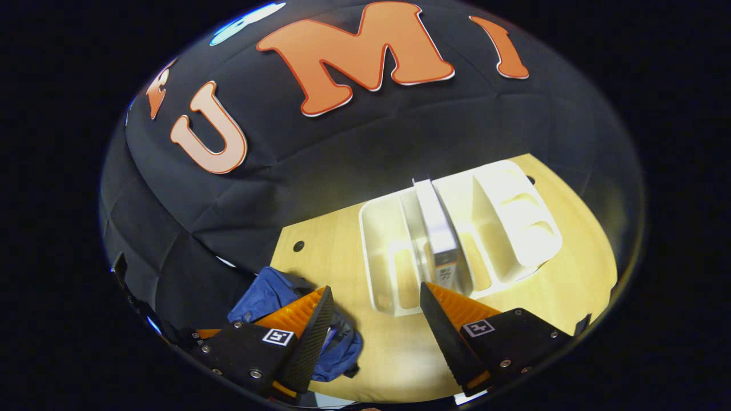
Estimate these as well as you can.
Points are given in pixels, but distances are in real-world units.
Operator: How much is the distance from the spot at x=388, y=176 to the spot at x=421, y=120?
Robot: About 214 millimeters
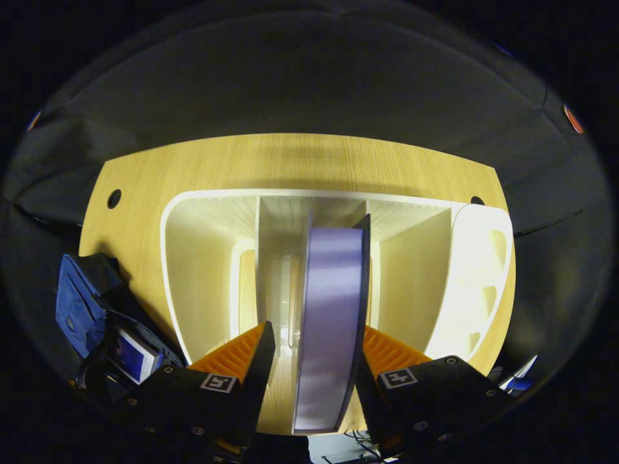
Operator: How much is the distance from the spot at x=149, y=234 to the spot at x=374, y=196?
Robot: About 365 millimeters
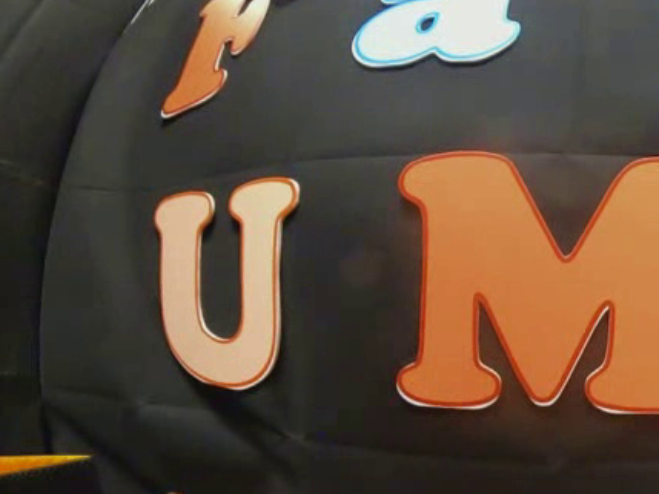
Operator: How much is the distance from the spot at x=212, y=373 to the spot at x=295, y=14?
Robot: About 578 millimeters
